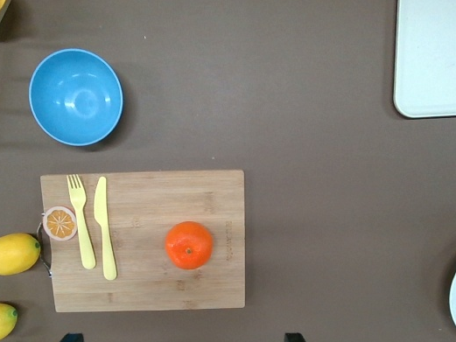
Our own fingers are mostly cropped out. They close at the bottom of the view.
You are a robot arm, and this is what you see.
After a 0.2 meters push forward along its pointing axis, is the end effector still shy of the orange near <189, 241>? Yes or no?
Yes
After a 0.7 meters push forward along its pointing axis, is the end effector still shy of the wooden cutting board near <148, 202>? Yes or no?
No
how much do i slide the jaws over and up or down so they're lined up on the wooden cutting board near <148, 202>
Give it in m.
Left: 0.086 meters and up: 0.044 meters
